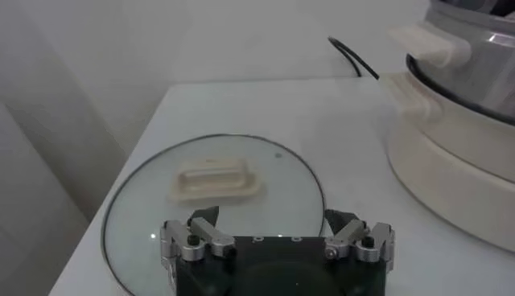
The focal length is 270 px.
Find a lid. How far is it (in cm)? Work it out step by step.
Pixel: (282, 211)
Opposite edges: (102, 248), (307, 165)
Size in pixels = sqrt((307 - 102)^2 + (248 - 165)^2) = 221 px
Real size ≈ 27.9 cm
Depth = focal length * real size / size in pixels = 270 * 27.9 / 221 = 34.1 cm
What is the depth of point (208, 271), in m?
0.133
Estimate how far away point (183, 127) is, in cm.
48.6
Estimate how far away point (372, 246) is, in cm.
14.7
